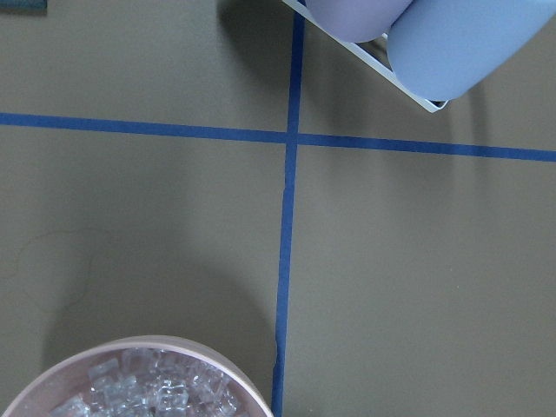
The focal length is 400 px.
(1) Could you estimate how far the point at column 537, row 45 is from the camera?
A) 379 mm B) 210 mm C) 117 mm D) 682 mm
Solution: A
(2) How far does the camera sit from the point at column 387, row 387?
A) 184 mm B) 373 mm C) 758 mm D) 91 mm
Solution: B
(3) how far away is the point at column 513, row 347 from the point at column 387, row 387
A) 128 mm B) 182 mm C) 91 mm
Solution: A
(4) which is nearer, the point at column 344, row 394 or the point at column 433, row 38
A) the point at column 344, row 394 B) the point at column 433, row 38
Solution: B
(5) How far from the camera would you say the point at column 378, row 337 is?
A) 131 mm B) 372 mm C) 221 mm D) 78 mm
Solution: B
